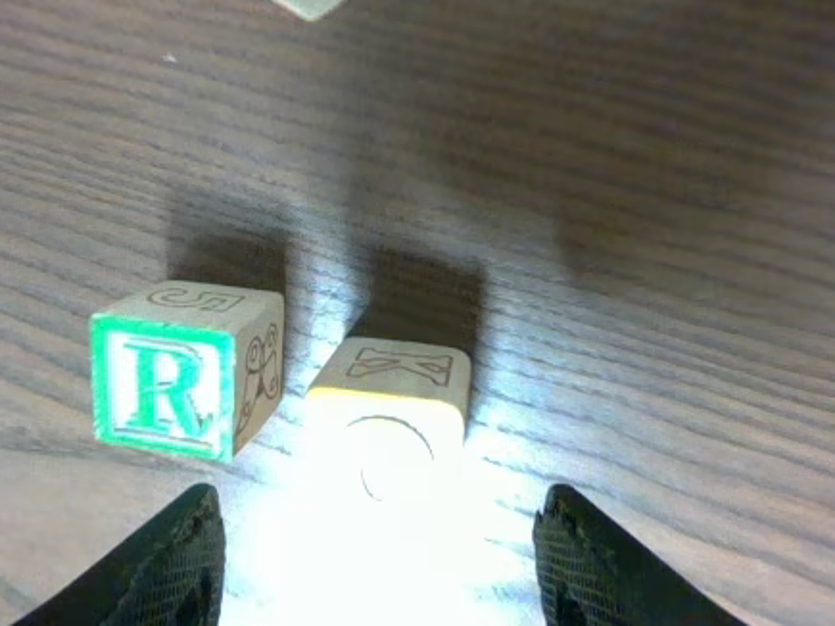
Sweeping the cube at column 388, row 398 farther from the block at column 187, row 340: fingers go on which side of the cube at column 388, row 398, right or left, in the camera view?
[A] right [B] left
B
Of the two sideways gaps around the block at column 187, row 340, is the gap to the left border the smaller one?
[A] no [B] yes
B
